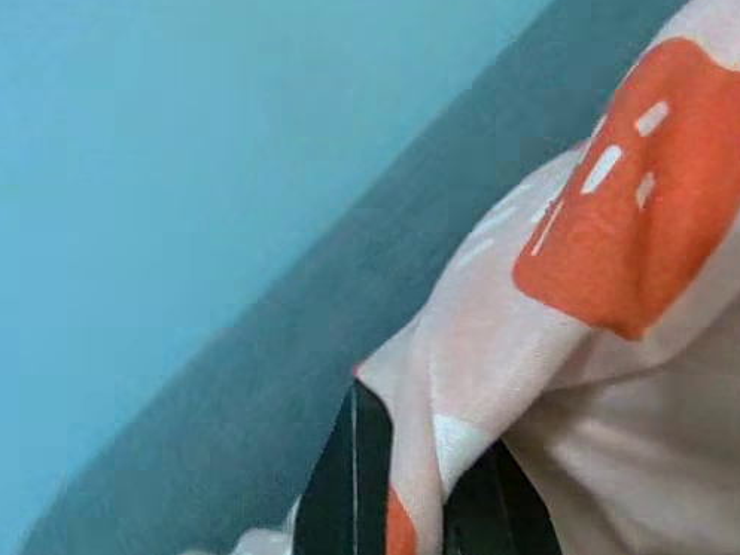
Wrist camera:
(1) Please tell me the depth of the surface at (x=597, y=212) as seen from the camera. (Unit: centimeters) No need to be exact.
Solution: 7 cm
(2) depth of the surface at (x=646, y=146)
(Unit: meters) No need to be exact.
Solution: 0.07 m
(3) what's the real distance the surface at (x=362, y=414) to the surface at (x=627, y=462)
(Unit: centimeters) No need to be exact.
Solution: 5 cm
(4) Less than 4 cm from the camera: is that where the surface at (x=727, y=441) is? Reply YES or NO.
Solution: NO
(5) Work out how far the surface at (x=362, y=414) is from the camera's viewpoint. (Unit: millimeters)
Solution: 76 mm
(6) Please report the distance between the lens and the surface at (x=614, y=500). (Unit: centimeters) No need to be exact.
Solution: 10 cm
